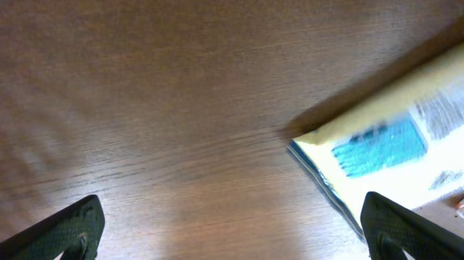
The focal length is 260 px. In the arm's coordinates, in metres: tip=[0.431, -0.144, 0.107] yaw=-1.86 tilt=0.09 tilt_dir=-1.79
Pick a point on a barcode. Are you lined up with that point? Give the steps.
Barcode: pixel (446, 111)
Going straight down, the gripper lands at: (220, 94)
Gap right in the picture ≈ 0.155 m
Gap up in the picture ≈ -0.002 m
Picture right, in the arm's axes = (cos(yaw), sin(yaw)) = (cos(-1.86), sin(-1.86)) = (-0.285, -0.958)
Picture up, in the arm's axes = (-sin(yaw), cos(yaw)) = (0.958, -0.285)
Move = gap right * picture right + gap up * picture up = 0.155 * (-0.285, -0.958) + (-0.002) * (0.958, -0.285) = (-0.046, -0.148) m
New position = tip + move = (0.431, -0.144) + (-0.046, -0.148) = (0.385, -0.292) m
Distance to move = sqrt((-0.046)^2 + (-0.148)^2) = 0.155 m
Lined up (within 0.02 m)? 0.155 >= 0.02, so no
